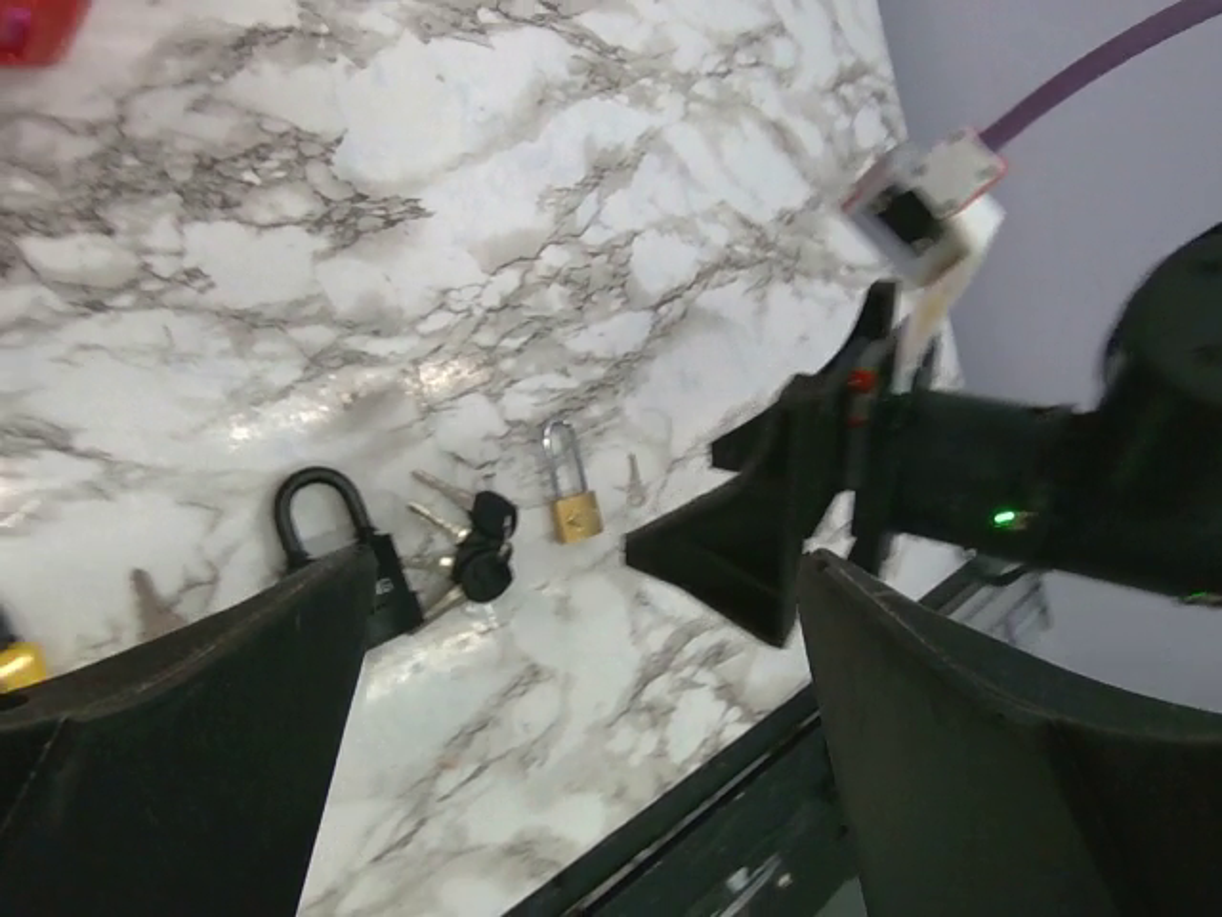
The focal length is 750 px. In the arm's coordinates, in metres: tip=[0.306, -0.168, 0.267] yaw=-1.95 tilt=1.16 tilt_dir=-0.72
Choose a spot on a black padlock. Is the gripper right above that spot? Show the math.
Black padlock: at (396, 612)
Spot straight below the gripper: (275, 580)
Offset right in the picture ≈ 0.048 m
Offset up in the picture ≈ -0.014 m
Picture right, in the arm's axes = (cos(yaw), sin(yaw)) = (cos(-1.95), sin(-1.95)) = (-0.370, -0.929)
Picture up, in the arm's axes = (-sin(yaw), cos(yaw)) = (0.929, -0.370)
Move = offset right × picture right + offset up × picture up = 0.048 × (-0.370, -0.929) + (-0.014) × (0.929, -0.370) = (-0.031, -0.039) m
Goal = tip + move = (0.306, -0.168) + (-0.031, -0.039) = (0.275, -0.207) m
Distance to move = √((-0.031)² + (-0.039)²) = 0.050 m
Lined up (within 0.02 m)? 0.050 ≥ 0.02, so no
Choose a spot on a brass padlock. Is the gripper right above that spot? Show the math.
Brass padlock: at (575, 507)
Spot straight below the gripper: (275, 580)
Offset right in the picture ≈ 0.161 m
Offset up in the picture ≈ 0.045 m
Picture right, in the arm's axes = (cos(yaw), sin(yaw)) = (cos(-1.95), sin(-1.95)) = (-0.370, -0.929)
Picture up, in the arm's axes = (-sin(yaw), cos(yaw)) = (0.929, -0.370)
Move = offset right × picture right + offset up × picture up = 0.161 × (-0.370, -0.929) + 0.045 × (0.929, -0.370) = (-0.018, -0.166) m
Goal = tip + move = (0.306, -0.168) + (-0.018, -0.166) = (0.288, -0.334) m
Distance to move = √((-0.018)² + (-0.166)²) = 0.167 m
Lined up (within 0.02 m)? 0.167 ≥ 0.02, so no
